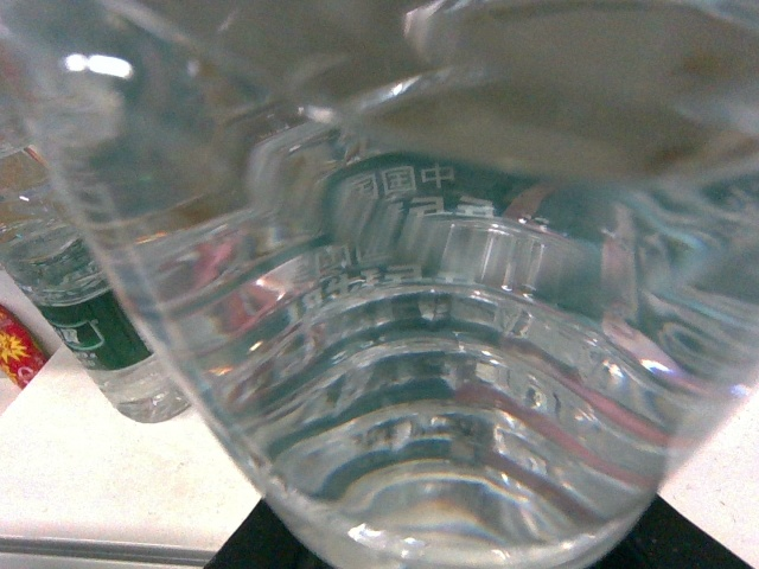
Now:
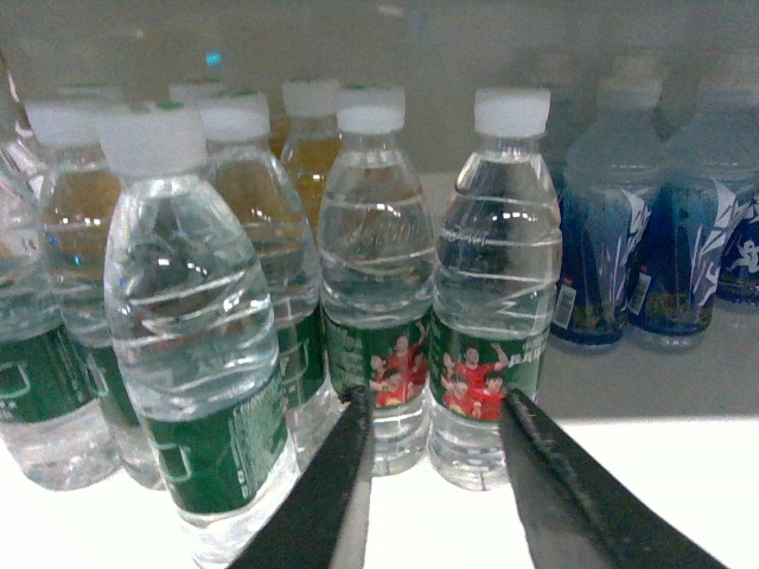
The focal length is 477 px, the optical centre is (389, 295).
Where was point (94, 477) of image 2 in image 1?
[174, 411]
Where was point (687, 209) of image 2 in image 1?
out of view
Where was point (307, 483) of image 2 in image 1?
on the gripper
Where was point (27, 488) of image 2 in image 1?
[122, 421]
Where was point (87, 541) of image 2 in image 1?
[171, 468]
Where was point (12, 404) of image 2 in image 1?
[93, 355]
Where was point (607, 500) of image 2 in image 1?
on the gripper
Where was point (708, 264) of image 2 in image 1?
out of view
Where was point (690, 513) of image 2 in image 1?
out of view
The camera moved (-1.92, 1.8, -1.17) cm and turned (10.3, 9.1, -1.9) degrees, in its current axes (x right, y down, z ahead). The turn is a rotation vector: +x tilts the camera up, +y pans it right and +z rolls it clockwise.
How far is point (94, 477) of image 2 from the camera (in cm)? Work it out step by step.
Match in image 1: (174, 411)
Lens distortion: small
With the camera's turn undone = (174, 411) rotated by (-10.3, -9.1, 1.9) degrees = (50, 514)
Shift in x = 50 - 94 = -44 px
Pixels from centre = 50 - 389 = -339 px
Depth = (focal length × move right - pixels from centre × move ahead) / shift = (477 × (-1.92) - (-339) × (-1.17)) / (-44) = (-915.84 - 396.63) / (-44) = -1312.47 / (-44) = 29.8 cm
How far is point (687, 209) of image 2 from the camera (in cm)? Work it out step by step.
Match in image 1: out of view, so can't triangulate
Depth ≈ 35.2 cm
